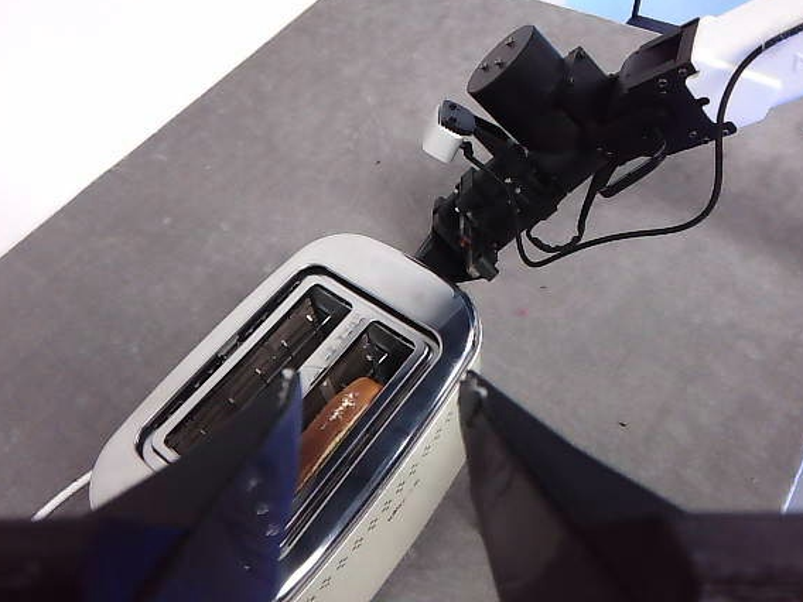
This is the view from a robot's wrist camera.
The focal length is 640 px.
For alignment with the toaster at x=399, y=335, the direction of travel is right.
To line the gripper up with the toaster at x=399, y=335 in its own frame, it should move 1.2 cm to the right and 11.5 cm down.
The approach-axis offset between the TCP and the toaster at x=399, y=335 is 25.4 cm.
